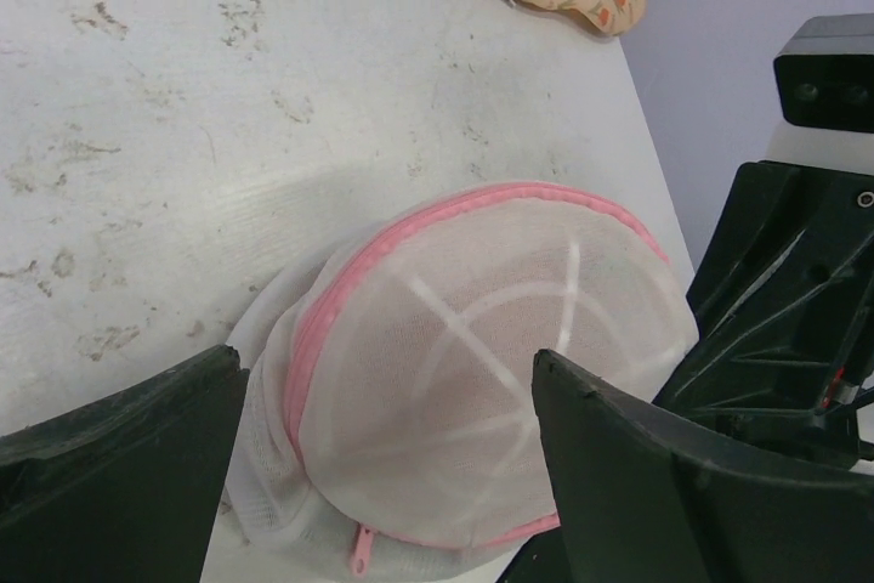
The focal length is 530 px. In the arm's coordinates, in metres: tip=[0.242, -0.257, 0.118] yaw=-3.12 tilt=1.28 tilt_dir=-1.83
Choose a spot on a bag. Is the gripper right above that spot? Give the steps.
Bag: pixel (389, 486)
Spot straight below the gripper: (340, 365)
Gap right in the image ≈ 0.033 m
Gap up in the image ≈ -0.038 m
Image right, in the arm's axes = (cos(yaw), sin(yaw)) = (cos(-3.12), sin(-3.12)) = (-1.000, -0.022)
Image up, in the arm's axes = (-sin(yaw), cos(yaw)) = (0.022, -1.000)
Move = gap right × image right + gap up × image up = 0.033 × (-1.000, -0.022) + (-0.038) × (0.022, -1.000) = (-0.034, 0.037) m
New position = tip + move = (0.242, -0.257) + (-0.034, 0.037) = (0.208, -0.220) m
Length of the move = √((-0.034)² + 0.037²) = 0.050 m
Lined up (within 0.02 m)? 0.050 ≥ 0.02, so no
